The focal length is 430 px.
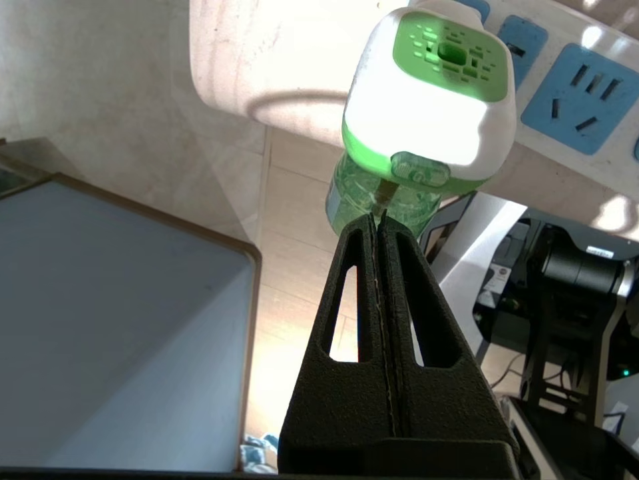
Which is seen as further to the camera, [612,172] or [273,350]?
[273,350]

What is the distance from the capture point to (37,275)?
1136mm

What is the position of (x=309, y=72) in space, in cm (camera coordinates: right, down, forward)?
(-0.5, -9.2, 24.4)

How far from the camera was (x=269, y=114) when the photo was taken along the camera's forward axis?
0.267m

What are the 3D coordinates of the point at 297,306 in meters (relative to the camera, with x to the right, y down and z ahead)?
(-0.068, 0.211, 1.402)

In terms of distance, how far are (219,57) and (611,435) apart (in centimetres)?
73.2

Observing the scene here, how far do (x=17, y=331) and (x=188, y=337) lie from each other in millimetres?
361

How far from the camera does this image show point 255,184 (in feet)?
4.092

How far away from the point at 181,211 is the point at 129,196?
8.05 inches

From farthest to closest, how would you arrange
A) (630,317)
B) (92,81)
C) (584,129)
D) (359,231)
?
(92,81)
(630,317)
(584,129)
(359,231)

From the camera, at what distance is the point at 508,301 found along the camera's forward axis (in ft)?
3.204

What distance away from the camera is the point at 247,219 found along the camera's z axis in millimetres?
1320

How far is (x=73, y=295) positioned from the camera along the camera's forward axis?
110.2cm

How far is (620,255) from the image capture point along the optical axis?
2.372ft

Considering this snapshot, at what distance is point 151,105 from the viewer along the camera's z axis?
126.7 cm

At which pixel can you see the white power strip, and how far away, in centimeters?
(590,100), 18.2 centimeters

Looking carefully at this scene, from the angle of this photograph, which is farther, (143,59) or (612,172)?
(143,59)

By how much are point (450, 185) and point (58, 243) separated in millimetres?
1357
